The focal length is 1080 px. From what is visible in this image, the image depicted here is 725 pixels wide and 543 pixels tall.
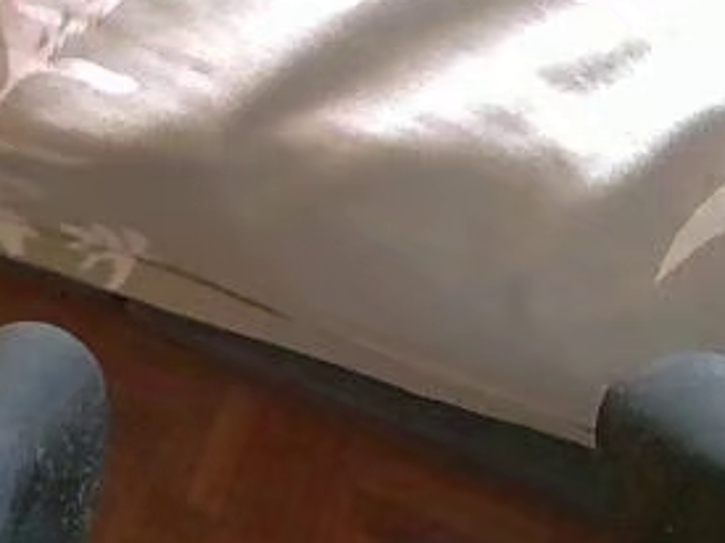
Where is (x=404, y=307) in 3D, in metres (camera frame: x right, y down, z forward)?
(0.011, 0.010, 0.290)

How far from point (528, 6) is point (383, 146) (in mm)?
43

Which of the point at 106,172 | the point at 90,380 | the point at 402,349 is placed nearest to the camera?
the point at 90,380

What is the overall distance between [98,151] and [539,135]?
0.349 feet

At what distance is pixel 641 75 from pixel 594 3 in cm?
1.8

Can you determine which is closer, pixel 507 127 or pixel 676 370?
pixel 676 370

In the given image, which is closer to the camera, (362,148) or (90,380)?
(90,380)

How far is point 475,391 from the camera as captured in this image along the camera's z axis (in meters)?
0.323

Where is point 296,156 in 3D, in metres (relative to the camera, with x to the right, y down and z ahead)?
(-0.016, -0.026, 0.248)

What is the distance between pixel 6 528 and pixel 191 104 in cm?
18.9

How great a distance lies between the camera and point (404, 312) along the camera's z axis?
0.956ft

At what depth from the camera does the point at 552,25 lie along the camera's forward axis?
9.21 inches

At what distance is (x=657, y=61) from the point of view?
23.3cm

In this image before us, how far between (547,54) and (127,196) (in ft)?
0.384

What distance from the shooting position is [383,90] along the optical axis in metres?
0.238

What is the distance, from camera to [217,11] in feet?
0.784

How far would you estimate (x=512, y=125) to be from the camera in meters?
0.237

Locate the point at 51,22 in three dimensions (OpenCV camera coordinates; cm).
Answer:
(-7.2, -5.8, 24.4)

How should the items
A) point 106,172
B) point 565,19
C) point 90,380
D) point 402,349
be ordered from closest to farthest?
point 90,380, point 565,19, point 106,172, point 402,349

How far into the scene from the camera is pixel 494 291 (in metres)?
0.269

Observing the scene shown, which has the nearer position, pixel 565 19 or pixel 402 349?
pixel 565 19

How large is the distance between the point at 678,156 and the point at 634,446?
150 mm

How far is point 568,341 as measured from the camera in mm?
276
